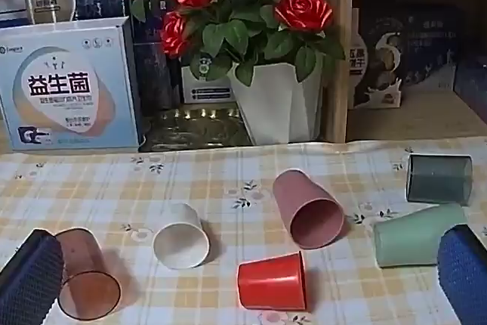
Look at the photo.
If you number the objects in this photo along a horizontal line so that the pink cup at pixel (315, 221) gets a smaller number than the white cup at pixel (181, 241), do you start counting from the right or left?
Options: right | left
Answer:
right
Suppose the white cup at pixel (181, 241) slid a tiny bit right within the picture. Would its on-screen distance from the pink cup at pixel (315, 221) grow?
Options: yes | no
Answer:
no
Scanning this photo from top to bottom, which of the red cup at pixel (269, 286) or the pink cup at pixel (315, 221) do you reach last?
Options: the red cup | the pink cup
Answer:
the red cup
